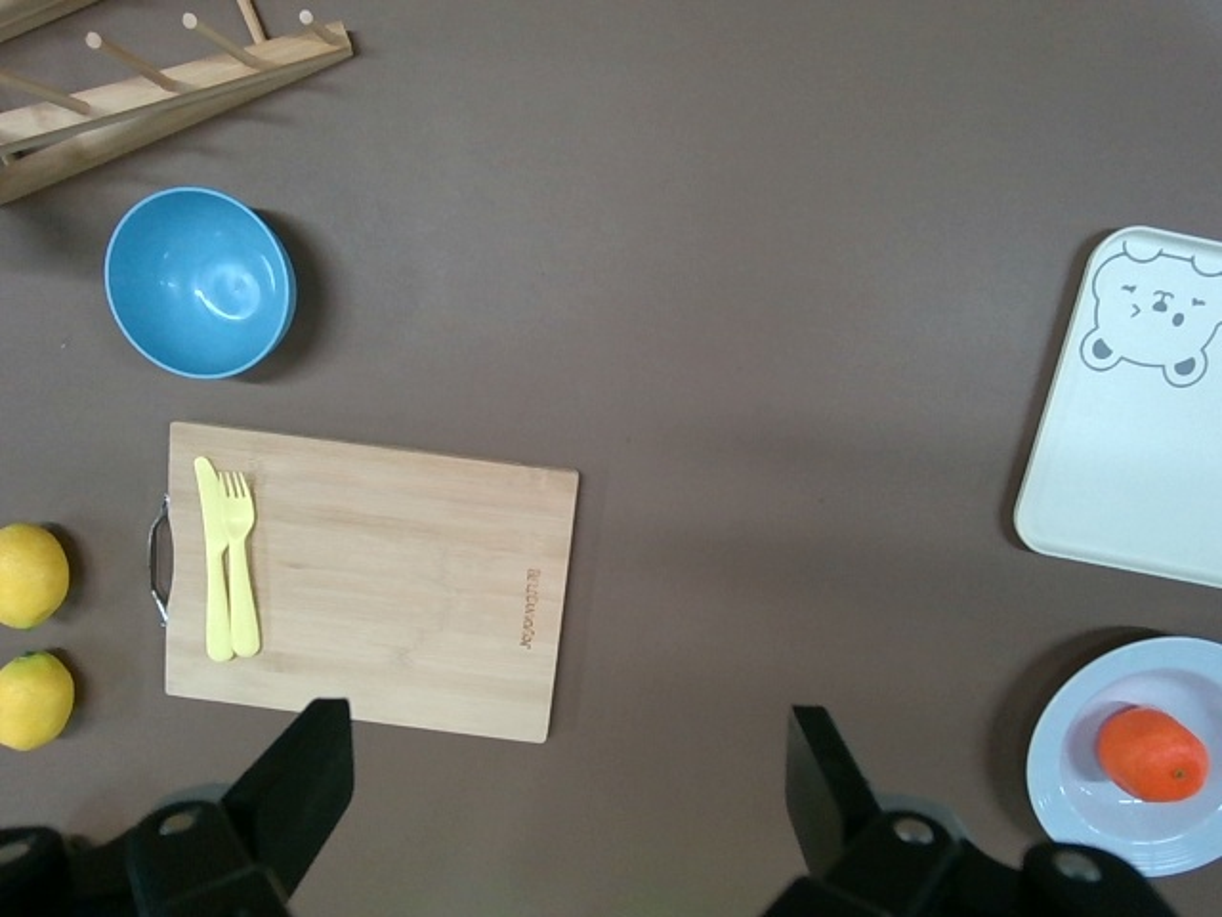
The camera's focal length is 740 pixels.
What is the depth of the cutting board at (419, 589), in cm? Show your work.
Actual size ≈ 32.2 cm
Edges: (175, 559), (562, 607)
Apparent size = √((562 − 175)² + (607 − 559)²) = 390 px
Depth = focal length × actual size / apparent size = 740 × 32.2 / 390 = 61.1 cm
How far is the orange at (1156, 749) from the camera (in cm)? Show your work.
Actual size ≈ 7.0 cm
Edges: (1125, 791), (1177, 723)
Apparent size = √((1177 − 1125)² + (791 − 723)²) = 86 px
Depth = focal length × actual size / apparent size = 740 × 7.0 / 86 = 60.2 cm
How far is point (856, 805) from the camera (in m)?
0.12
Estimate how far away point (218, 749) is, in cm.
64.7
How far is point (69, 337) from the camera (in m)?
0.59
